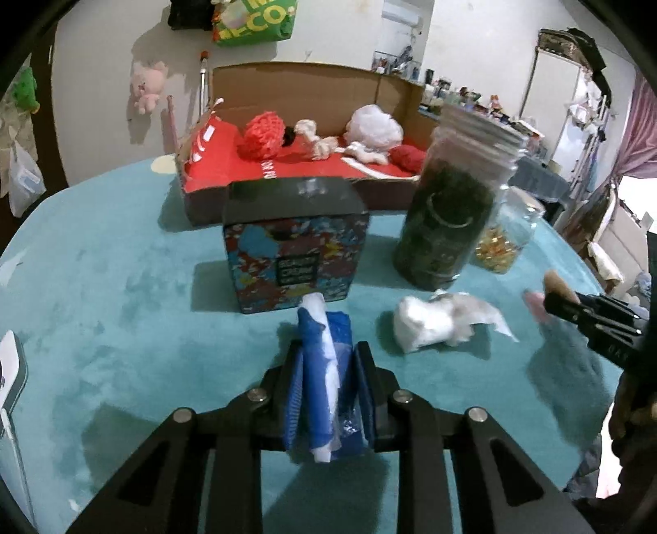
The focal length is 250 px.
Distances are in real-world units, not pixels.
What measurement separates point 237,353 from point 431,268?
134 millimetres

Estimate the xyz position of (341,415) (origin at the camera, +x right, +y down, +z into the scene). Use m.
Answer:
(0.005, 0.052, 0.092)

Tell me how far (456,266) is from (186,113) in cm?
128.9

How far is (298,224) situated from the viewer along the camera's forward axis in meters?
0.106

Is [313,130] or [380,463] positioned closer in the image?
[380,463]

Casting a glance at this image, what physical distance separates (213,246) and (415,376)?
0.167m

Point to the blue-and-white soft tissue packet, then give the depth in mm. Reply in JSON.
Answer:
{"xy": [327, 370], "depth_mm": 101}

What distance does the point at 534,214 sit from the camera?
15.6 centimetres

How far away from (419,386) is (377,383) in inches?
2.26

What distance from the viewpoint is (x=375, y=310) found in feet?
0.516

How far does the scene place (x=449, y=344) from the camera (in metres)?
0.138

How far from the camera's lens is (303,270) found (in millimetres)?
129

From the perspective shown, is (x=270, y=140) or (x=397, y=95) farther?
(x=397, y=95)

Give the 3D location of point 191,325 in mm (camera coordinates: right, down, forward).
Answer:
(-81, 24, 131)

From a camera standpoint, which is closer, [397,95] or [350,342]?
[350,342]

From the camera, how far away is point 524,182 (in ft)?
2.796

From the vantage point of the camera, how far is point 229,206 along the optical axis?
10.4 cm

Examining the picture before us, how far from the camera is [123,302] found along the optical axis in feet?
0.431
